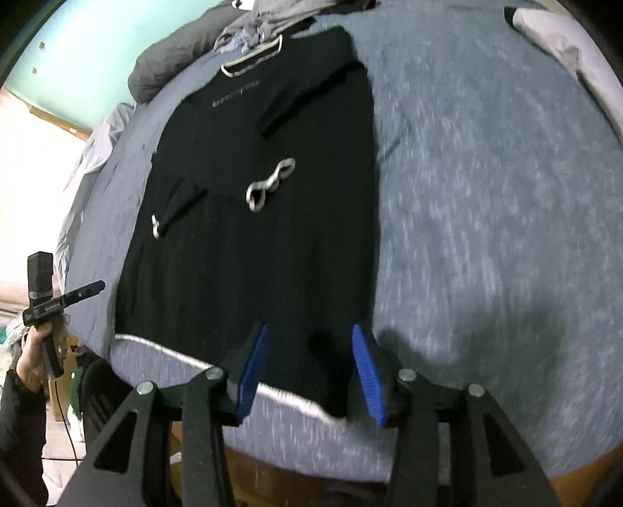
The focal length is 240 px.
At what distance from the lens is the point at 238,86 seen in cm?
33.4

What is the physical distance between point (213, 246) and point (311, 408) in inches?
7.22

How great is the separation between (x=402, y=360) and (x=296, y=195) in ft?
0.516

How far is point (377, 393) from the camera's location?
7.3 cm

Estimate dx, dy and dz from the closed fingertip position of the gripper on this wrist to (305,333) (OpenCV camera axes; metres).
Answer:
(-0.005, 0.009, 0.034)

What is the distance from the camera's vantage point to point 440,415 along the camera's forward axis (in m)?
0.063

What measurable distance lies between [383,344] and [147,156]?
26.00 inches

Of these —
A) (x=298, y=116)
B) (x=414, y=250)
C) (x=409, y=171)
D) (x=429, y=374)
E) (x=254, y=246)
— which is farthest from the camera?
(x=298, y=116)

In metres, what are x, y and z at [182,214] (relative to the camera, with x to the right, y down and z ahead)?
(-0.178, -0.074, 0.292)

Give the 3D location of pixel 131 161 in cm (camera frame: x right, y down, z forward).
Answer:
(-57.5, -34.0, 54.6)

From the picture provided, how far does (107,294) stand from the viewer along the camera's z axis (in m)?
0.384

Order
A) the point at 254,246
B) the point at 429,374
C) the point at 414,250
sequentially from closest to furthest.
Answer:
the point at 429,374 → the point at 414,250 → the point at 254,246

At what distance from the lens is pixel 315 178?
7.97 inches

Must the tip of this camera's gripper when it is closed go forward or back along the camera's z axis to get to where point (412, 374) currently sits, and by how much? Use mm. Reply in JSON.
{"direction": "back", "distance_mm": 54}

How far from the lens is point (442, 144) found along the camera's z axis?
0.160 meters

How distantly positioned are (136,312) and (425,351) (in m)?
0.361

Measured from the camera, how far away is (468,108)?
0.155 metres

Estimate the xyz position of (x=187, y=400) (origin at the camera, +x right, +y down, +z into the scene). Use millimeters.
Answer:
(-39, 42, 60)

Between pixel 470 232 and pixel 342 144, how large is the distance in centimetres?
14.0

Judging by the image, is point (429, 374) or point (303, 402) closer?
point (429, 374)

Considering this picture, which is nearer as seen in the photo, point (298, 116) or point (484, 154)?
point (484, 154)

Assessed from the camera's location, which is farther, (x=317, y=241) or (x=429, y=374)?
(x=317, y=241)

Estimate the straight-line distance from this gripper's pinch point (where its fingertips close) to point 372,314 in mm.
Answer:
43

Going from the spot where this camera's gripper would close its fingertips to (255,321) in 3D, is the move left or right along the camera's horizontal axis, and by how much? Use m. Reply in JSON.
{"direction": "left", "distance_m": 0.045}

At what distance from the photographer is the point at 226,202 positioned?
0.826ft

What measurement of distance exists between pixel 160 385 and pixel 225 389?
240mm

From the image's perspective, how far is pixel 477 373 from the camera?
0.331 ft
